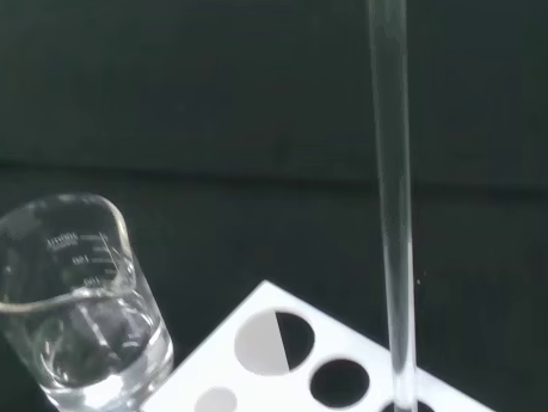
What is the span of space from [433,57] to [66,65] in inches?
11.79

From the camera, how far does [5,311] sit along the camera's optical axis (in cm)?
29.5

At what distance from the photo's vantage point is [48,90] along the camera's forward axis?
23.12 inches

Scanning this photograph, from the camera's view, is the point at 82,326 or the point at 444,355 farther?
the point at 444,355

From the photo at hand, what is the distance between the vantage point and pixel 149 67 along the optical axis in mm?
591

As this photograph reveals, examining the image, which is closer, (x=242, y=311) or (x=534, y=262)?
(x=242, y=311)

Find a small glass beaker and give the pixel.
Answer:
(72, 308)

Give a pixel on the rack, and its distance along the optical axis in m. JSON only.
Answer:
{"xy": [339, 391], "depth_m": 0.269}

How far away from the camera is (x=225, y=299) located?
1.341 feet

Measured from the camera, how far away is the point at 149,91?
1.858 ft

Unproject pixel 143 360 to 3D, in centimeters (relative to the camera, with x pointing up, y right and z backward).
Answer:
(-7.3, -6.1, -35.0)

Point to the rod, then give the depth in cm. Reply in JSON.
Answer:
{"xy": [391, 201], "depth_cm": 19.0}

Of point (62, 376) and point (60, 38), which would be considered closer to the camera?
point (62, 376)

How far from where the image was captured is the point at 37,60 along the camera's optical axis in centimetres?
62.1

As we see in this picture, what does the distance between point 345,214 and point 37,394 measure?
19.7cm

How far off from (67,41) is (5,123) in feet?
0.37

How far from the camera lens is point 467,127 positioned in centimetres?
48.5

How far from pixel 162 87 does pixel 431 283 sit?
27.7 centimetres

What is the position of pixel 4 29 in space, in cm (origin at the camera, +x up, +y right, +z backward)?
(16.0, -24.3, -66.9)

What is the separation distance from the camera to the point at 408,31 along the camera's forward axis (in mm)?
577
